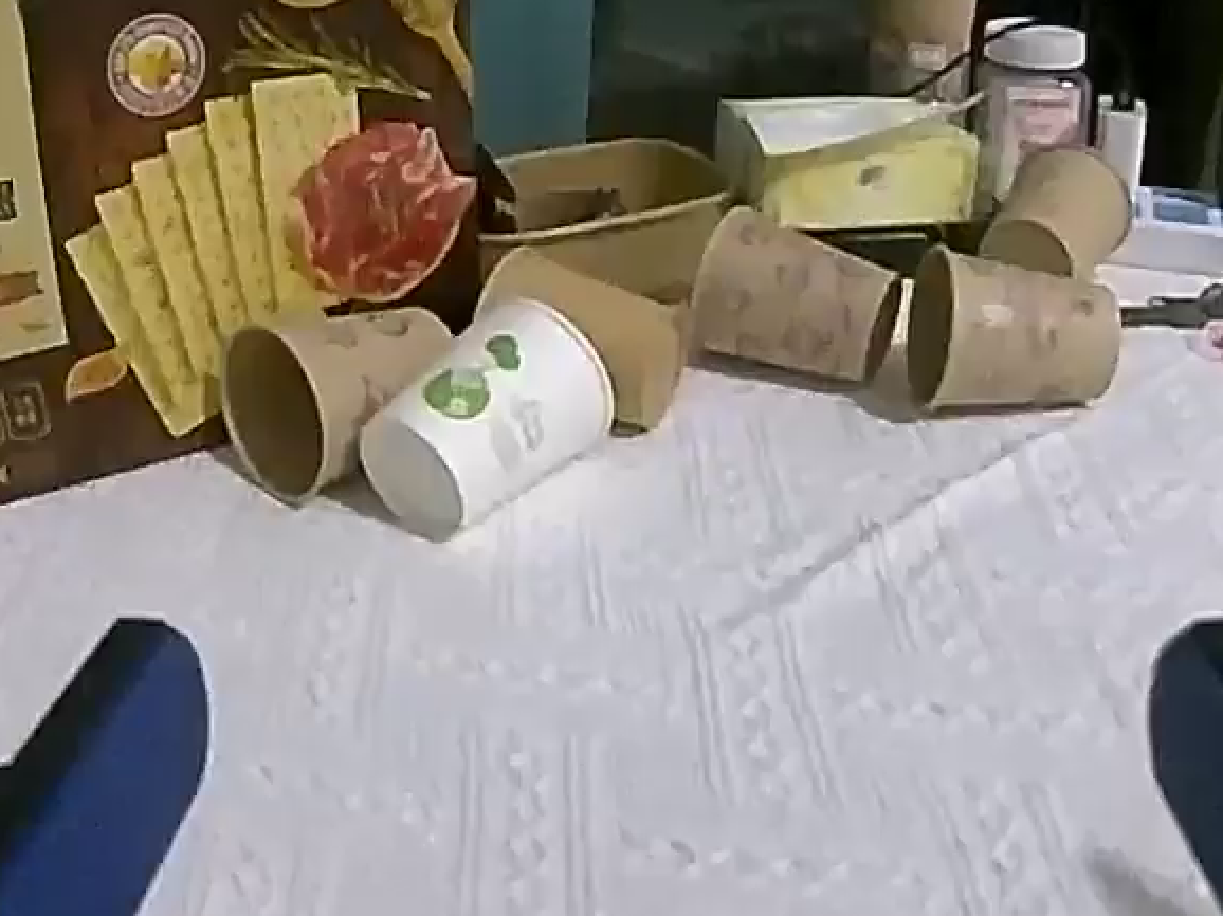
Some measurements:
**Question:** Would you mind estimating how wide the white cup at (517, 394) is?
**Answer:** About 6.1 centimetres

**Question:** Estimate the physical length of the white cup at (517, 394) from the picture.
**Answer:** About 10.3 centimetres

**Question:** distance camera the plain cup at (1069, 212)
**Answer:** About 67.8 centimetres

